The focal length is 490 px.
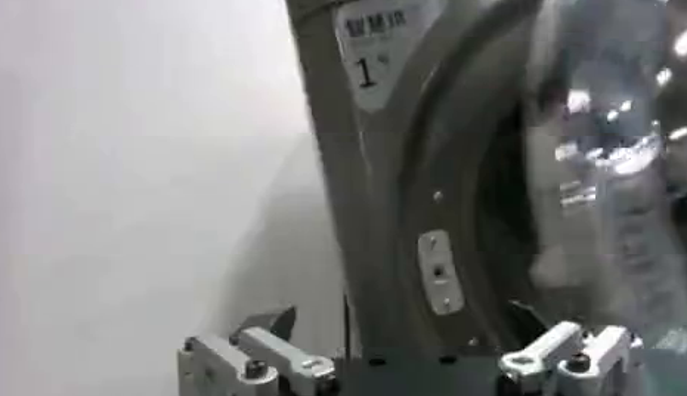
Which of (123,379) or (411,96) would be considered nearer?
(411,96)

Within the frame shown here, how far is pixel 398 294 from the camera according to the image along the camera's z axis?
0.505 meters

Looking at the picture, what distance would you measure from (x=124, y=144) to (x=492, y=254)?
1.037 m

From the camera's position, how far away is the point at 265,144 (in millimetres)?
1260

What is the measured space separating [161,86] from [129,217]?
0.340 meters

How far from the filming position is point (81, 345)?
117.3 centimetres

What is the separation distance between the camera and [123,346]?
3.837ft

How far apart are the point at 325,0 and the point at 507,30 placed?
0.198 meters

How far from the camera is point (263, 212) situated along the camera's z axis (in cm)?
123.0

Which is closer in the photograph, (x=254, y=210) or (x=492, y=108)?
(x=492, y=108)

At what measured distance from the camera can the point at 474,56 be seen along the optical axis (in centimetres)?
50.8

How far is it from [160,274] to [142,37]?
0.606 meters

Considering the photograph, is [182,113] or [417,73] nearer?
[417,73]

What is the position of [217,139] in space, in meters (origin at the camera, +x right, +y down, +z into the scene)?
(-0.312, -0.147, 1.258)

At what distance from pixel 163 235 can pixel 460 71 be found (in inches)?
36.46

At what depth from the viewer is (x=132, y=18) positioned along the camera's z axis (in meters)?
1.305

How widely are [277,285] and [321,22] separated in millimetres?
793

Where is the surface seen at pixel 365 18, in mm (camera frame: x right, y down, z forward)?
(25, -191, 519)

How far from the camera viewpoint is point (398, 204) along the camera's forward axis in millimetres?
503

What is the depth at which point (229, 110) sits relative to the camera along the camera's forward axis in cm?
127.1

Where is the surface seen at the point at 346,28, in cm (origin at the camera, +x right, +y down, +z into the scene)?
(0.4, -18.0, 52.1)
